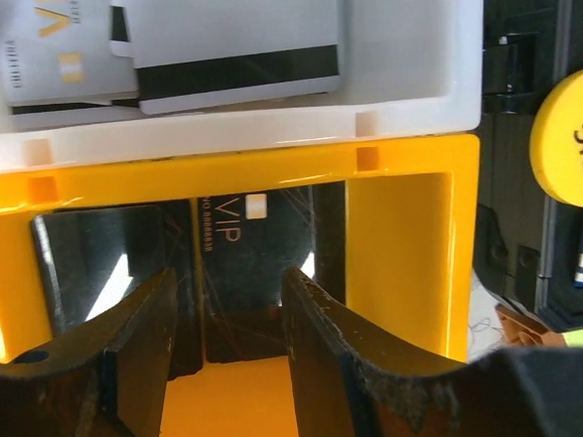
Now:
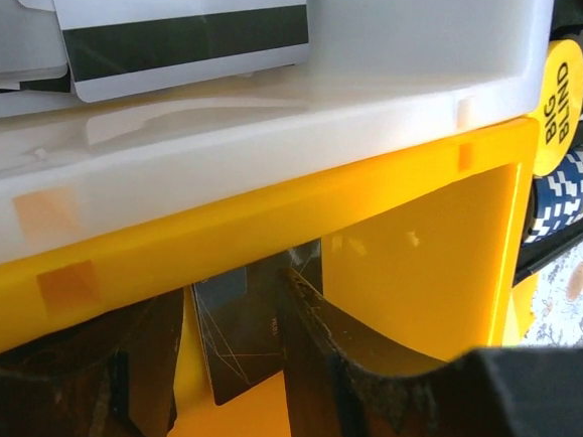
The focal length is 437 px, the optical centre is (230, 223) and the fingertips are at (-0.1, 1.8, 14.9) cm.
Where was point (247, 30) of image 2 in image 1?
[278, 66]
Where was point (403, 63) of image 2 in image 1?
[389, 89]
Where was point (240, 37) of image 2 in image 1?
[272, 71]
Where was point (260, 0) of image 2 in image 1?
[293, 43]
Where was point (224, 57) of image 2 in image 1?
[255, 86]
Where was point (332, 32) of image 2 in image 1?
[357, 67]
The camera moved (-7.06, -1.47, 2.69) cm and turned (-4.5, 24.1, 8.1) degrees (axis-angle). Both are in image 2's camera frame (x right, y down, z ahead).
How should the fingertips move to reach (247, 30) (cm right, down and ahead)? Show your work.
Match in image 1: (278, 66)
Lens distortion: small
With the camera's turn undone = (278, 66) rotated by (4.5, -24.1, -8.1) degrees = (60, 24)
Parallax in x = 60 − 247 = -187 px
Pixels from centre = 60 − 230 = -170 px
Depth = (focal length × move right − pixels from centre × move ahead) / parallax = (437 × (-7.06) − (-170) × 2.69) / (-187) = (-3085.22 − (-457.3)) / (-187) = -2627.92 / (-187) = 14.1 cm
Right of the camera = (x − centre x) × depth / focal length = (247 − 230) × 14.1 / 437 = 0.5 cm
Down from the camera = (y − centre y) × depth / focal length = (30 − 223) × 14.1 / 437 = -6.2 cm
Offset = (right, down, depth) − fingertips = (0.5, -6.2, 14.1) − (-0.1, 1.8, 14.9) = (0.6, -8.0, -0.8) cm
Between the fingers? no
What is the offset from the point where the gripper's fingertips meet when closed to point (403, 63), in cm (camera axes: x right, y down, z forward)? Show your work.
Match in image 1: (389, 89)
Lens distortion: small
With the camera's turn undone = (389, 89) rotated by (4.5, -24.1, -8.1) degrees = (179, 50)
Parallax in x = 179 − 403 = -224 px
Pixels from centre = 179 − 230 = -51 px
Depth = (focal length × move right − pixels from centre × move ahead) / parallax = (437 × (-7.06) − (-51) × 2.69) / (-224) = (-3085.22 − (-137.19)) / (-224) = -2948.03 / (-224) = 13.2 cm
Right of the camera = (x − centre x) × depth / focal length = (403 − 230) × 13.2 / 437 = 5.2 cm
Down from the camera = (y − centre y) × depth / focal length = (63 − 223) × 13.2 / 437 = -4.8 cm
Offset = (right, down, depth) − fingertips = (5.2, -4.8, 13.2) − (-0.1, 1.8, 14.9) = (5.3, -6.6, -1.7) cm
Between the fingers? no
